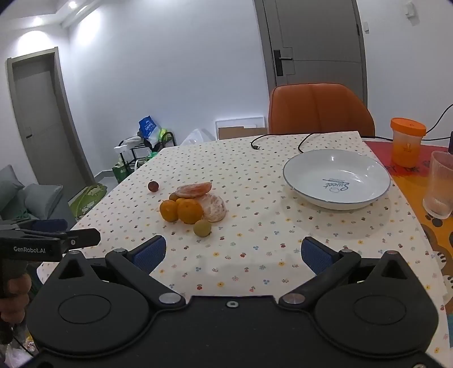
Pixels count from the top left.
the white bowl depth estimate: 39.0 centimetres.
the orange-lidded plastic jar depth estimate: 34.5 centimetres.
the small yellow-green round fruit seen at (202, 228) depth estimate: 31.5 centimetres.
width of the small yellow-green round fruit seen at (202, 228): 2.8 centimetres.
